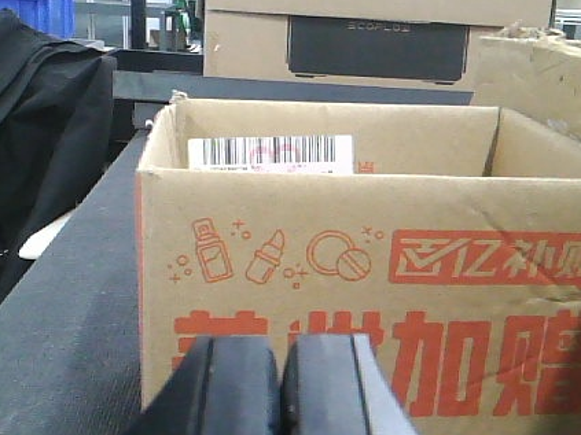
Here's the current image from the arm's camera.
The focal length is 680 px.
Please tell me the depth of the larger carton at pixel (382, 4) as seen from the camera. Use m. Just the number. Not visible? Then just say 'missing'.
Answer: 0.996
